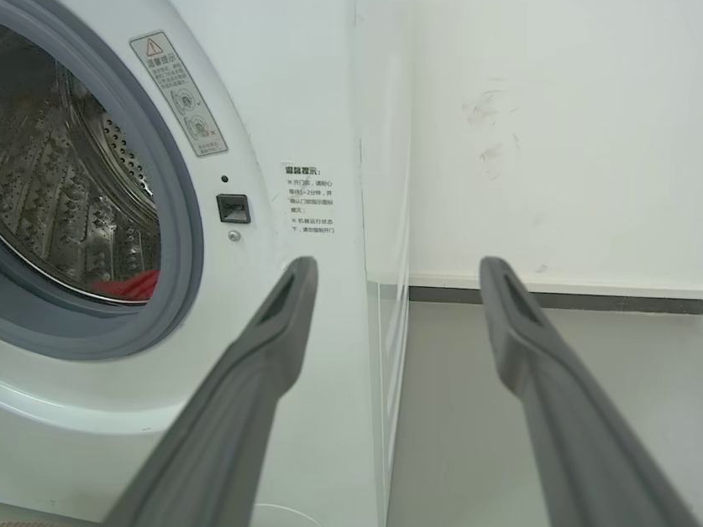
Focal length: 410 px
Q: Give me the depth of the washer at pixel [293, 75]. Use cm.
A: Roughly 24 cm
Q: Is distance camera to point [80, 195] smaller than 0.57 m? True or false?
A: False
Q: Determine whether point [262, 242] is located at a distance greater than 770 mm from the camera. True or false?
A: False
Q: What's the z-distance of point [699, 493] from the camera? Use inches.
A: Roughly 21 in
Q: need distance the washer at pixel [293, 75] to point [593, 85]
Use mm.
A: Roughly 716 mm
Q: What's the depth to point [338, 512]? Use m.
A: Roughly 0.46 m
